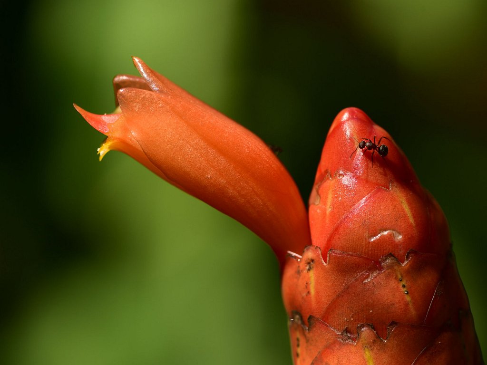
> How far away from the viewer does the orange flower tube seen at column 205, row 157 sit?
12.3 centimeters
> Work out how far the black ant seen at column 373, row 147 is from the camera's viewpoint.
12.2 centimeters
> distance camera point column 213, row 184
12.4 centimeters
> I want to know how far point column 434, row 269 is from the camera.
11.9 centimeters
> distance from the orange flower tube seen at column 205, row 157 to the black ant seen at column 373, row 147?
2.5 centimeters
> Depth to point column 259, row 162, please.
12.7 centimeters
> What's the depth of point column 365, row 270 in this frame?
11.7 centimeters
